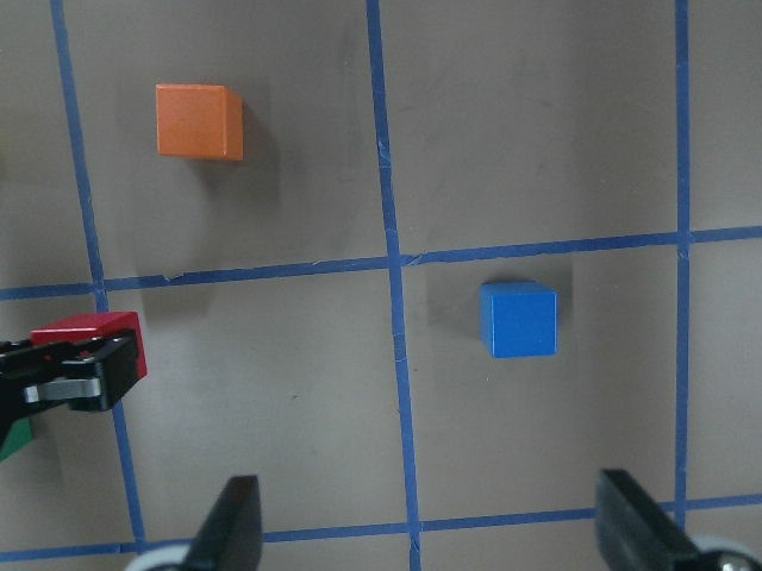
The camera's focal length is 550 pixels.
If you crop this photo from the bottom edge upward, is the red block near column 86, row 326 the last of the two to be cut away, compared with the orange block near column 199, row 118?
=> no
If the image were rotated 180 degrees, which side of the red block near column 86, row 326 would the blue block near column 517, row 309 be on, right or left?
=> left
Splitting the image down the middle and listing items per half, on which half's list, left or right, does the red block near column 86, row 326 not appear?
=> right
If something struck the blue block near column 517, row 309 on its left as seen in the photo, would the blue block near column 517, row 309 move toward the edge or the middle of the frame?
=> the edge
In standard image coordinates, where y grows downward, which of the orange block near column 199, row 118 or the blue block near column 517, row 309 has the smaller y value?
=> the orange block
